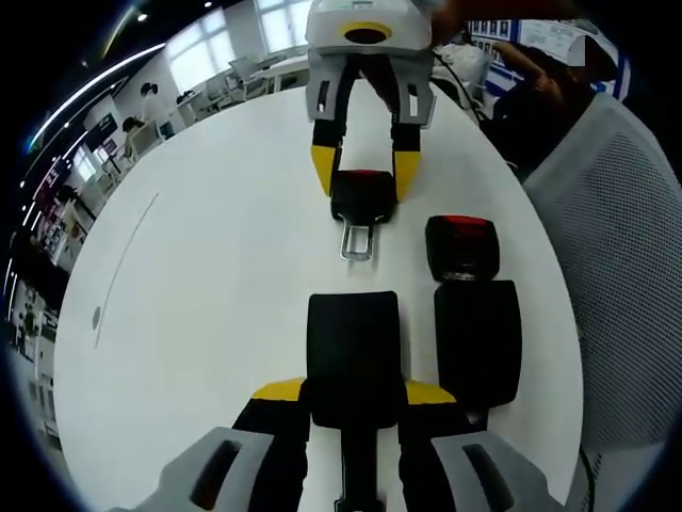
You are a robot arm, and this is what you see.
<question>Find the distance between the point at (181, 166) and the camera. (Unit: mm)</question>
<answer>about 305 millimeters</answer>
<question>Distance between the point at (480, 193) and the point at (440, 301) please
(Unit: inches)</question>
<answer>about 6 inches</answer>
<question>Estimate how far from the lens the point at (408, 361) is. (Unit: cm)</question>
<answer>about 13 centimeters</answer>
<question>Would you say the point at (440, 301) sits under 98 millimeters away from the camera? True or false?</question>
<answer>false</answer>
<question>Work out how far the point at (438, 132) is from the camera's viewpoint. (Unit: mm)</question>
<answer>about 258 millimeters</answer>
